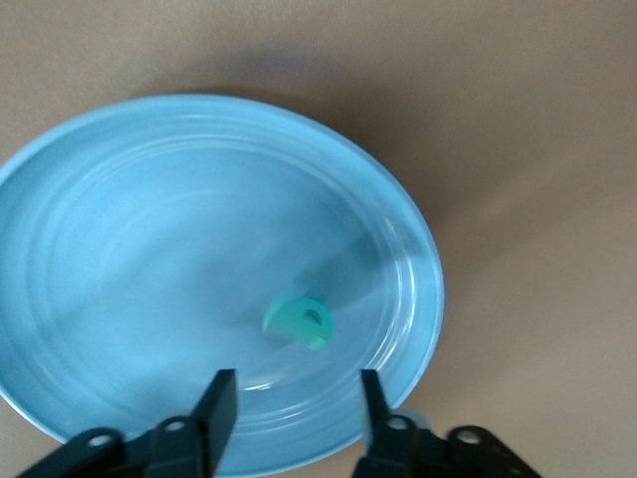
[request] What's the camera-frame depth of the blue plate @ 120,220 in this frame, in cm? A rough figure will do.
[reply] about 16cm
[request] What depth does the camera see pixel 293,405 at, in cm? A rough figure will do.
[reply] about 21cm
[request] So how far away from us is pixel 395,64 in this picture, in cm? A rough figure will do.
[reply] about 15cm
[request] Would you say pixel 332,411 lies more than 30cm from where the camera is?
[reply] nope
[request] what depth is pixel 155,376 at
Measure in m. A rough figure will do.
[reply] about 0.19m
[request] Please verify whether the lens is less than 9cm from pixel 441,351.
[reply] nope
